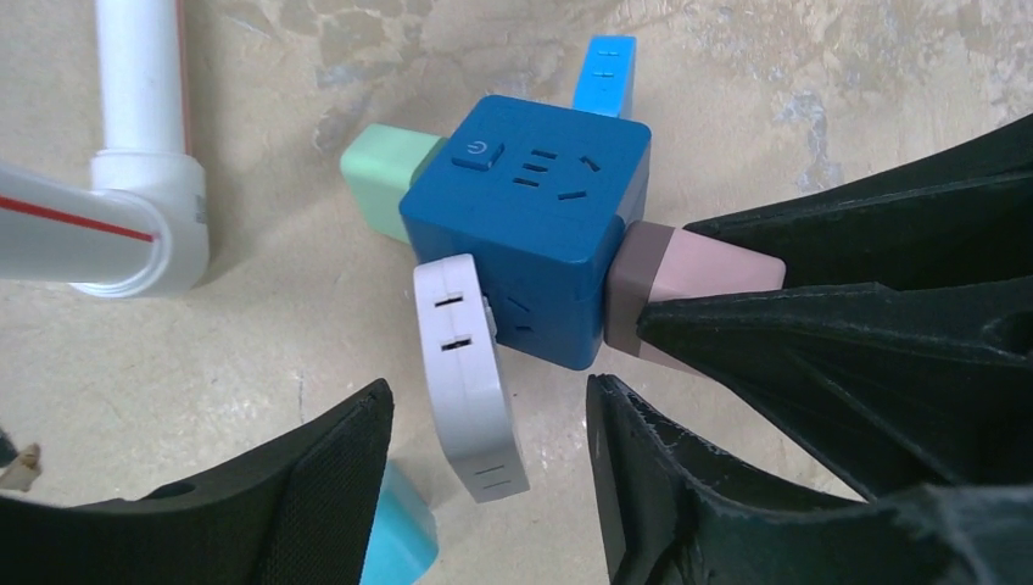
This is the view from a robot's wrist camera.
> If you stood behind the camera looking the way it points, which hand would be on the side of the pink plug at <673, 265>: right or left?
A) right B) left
A
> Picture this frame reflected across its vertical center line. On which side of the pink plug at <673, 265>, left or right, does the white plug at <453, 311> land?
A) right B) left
A
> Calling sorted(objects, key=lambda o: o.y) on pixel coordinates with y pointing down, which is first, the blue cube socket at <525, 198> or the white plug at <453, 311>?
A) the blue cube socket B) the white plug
A
